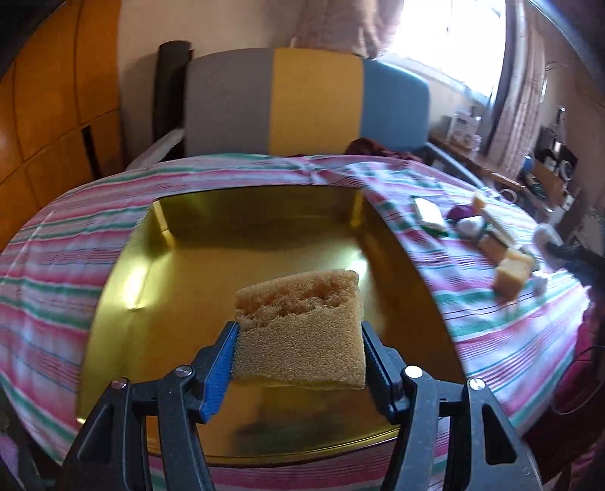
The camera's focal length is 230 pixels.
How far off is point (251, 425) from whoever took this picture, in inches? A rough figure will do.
In camera coordinates, point (251, 425) has a depth of 5 inches.

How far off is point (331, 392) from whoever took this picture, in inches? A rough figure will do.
In camera coordinates, point (331, 392) has a depth of 6 inches.

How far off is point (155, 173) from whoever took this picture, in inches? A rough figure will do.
In camera coordinates, point (155, 173) has a depth of 16 inches.

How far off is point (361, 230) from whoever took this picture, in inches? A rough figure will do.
In camera coordinates, point (361, 230) has a depth of 12 inches.

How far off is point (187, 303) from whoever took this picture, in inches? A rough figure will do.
In camera coordinates, point (187, 303) has a depth of 8 inches.

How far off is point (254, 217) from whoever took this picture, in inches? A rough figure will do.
In camera coordinates, point (254, 217) has a depth of 12 inches.

